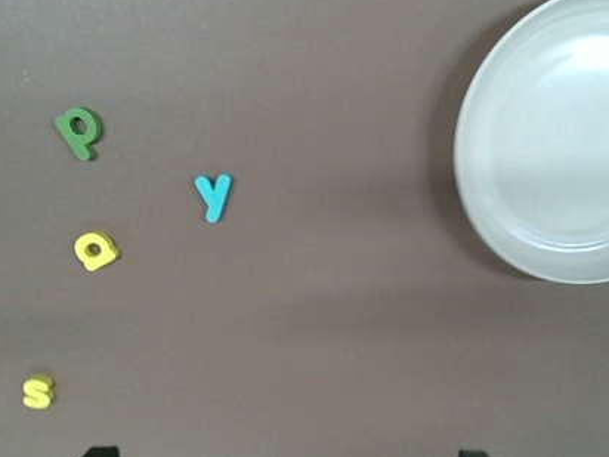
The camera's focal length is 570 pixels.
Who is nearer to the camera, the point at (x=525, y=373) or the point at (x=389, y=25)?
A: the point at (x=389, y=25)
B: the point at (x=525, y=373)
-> A
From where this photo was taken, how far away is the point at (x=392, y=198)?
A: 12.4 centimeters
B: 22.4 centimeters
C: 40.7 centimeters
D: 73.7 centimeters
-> C
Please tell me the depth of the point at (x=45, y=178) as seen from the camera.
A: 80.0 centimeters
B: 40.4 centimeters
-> B
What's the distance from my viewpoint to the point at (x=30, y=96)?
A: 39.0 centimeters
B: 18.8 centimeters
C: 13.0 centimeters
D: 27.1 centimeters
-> A
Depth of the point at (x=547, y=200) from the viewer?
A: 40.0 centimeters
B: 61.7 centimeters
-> A
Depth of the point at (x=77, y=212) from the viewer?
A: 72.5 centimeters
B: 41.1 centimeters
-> B
